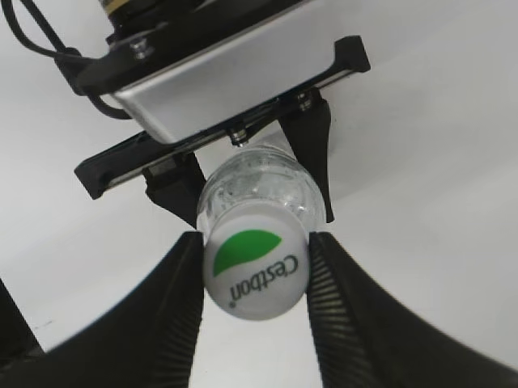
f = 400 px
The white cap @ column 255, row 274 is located 11 mm from the end effector's fingertips.
